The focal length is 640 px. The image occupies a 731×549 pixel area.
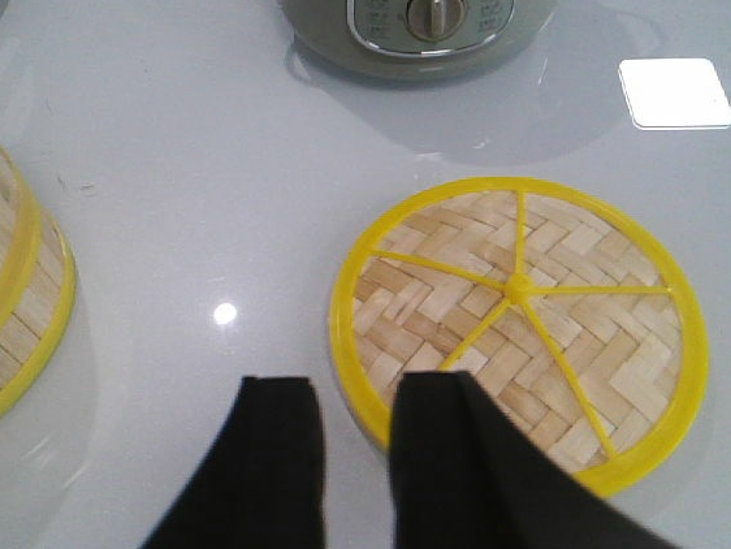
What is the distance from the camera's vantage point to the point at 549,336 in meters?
0.363

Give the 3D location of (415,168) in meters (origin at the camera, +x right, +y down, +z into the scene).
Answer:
(0.038, -0.081, 0.486)

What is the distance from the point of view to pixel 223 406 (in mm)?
387

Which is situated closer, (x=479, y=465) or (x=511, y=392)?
(x=479, y=465)

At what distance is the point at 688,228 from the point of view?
0.449 meters

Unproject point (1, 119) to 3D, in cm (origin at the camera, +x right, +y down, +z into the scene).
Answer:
(-30.4, -13.0, 52.7)

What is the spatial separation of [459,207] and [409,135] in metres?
0.100

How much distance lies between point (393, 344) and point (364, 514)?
0.306 feet

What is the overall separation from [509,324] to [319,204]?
172 millimetres

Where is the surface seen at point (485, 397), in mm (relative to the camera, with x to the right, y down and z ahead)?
(20, 20, 107)

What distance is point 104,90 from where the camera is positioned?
1.784 feet

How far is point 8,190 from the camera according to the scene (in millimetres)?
371

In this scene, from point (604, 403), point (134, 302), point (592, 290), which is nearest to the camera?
point (604, 403)

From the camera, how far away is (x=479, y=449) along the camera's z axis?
0.308 feet

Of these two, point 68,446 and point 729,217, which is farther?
point 729,217

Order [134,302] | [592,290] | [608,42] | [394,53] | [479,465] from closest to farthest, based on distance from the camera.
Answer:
[479,465] → [592,290] → [134,302] → [394,53] → [608,42]

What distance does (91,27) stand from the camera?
0.591m

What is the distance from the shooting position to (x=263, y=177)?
0.485 meters

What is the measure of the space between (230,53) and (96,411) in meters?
0.334

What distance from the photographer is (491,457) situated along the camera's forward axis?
9.1cm

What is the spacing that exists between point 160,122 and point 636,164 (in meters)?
0.374

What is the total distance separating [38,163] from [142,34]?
0.168m

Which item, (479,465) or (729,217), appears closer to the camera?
(479,465)
